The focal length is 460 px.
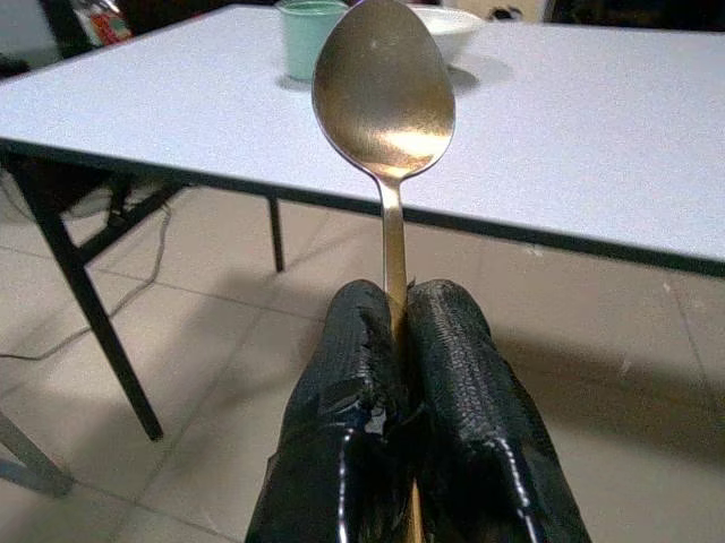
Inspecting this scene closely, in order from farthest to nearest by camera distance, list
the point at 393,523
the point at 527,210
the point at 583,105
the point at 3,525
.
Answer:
1. the point at 3,525
2. the point at 583,105
3. the point at 527,210
4. the point at 393,523

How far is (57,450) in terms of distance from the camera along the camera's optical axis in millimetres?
870

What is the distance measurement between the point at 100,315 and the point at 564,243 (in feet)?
2.29

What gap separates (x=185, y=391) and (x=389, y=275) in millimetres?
964

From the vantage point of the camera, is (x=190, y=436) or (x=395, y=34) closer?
(x=395, y=34)

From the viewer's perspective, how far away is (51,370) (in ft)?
3.28

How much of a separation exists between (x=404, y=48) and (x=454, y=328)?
93 mm

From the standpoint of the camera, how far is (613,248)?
0.28 m

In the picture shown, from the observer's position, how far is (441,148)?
12.8 cm

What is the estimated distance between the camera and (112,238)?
0.70 metres

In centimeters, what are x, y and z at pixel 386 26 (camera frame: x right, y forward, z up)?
(0.6, 13.1, 6.9)

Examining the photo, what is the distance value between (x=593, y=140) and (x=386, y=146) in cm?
33.9

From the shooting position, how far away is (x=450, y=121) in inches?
5.13

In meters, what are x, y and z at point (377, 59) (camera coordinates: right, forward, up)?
(0.003, 0.128, 0.058)

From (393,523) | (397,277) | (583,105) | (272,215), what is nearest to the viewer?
(393,523)

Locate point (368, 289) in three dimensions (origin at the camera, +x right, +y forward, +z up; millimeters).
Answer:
(1, 87, -4)

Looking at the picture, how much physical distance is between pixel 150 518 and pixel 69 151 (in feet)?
2.22

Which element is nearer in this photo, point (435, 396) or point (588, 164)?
point (435, 396)

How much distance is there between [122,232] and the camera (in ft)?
2.36

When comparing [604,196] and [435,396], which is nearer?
[435,396]

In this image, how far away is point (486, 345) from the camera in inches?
2.78

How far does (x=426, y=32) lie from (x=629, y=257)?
211mm

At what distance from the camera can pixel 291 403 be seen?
0.07m
